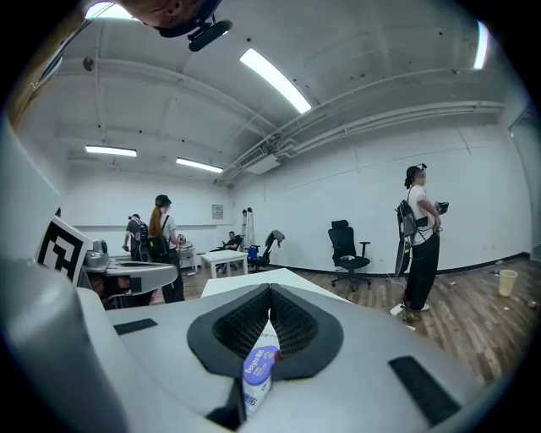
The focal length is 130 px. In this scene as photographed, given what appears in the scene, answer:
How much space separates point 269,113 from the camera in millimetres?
2317

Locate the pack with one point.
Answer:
(257, 372)

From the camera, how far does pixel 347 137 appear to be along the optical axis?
7.540 ft

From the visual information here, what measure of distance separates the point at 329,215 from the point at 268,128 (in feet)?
8.24

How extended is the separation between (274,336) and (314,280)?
2433 mm

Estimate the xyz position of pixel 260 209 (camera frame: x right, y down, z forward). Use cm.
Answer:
(-31.8, -35.5, 400.1)

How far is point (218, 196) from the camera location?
4510 mm

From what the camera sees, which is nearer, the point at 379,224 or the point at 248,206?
the point at 379,224

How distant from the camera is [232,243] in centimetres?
373.3

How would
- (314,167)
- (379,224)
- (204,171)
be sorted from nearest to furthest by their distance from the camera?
(379,224), (314,167), (204,171)

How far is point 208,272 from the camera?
3240 mm

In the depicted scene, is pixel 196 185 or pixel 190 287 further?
pixel 196 185

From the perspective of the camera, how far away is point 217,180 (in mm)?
4149

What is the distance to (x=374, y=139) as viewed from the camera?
1912 mm

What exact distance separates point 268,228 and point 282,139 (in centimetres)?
242.3

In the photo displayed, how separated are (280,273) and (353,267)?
1542 millimetres

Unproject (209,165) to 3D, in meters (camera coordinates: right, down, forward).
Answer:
(-1.579, -1.417, 2.934)

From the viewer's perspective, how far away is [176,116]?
69.73 inches
